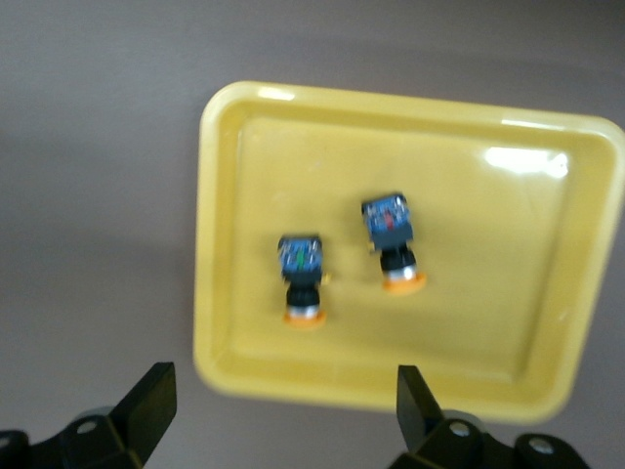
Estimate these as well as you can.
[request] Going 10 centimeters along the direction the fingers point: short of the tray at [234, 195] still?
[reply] yes
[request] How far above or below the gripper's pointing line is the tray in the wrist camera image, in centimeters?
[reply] 7.5 up
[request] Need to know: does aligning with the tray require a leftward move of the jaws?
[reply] yes
